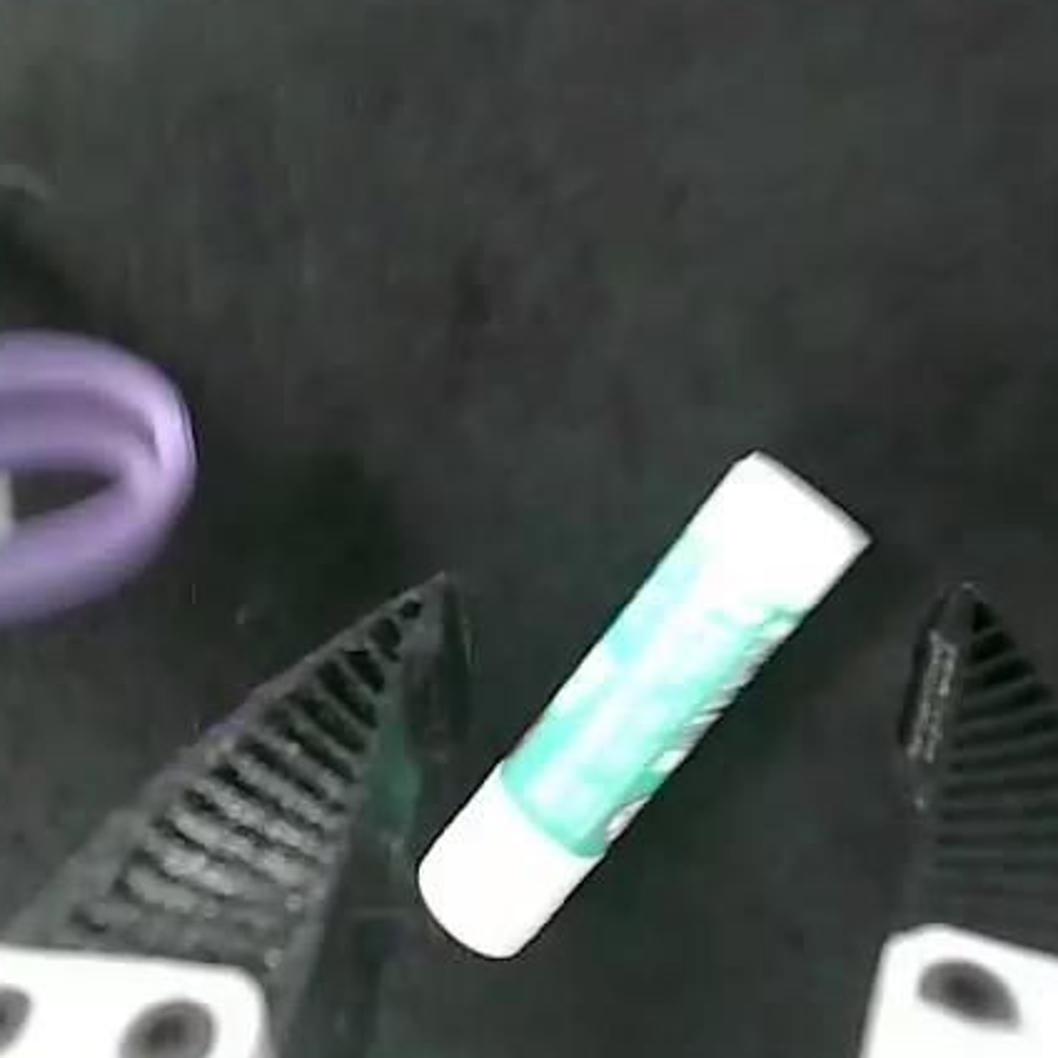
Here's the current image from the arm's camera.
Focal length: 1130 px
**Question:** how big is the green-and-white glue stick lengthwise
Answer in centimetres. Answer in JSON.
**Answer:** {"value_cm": 8.2}

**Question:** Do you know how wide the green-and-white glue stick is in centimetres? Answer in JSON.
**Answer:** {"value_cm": 1.9}

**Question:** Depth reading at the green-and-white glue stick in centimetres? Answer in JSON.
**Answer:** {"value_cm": 15.8}

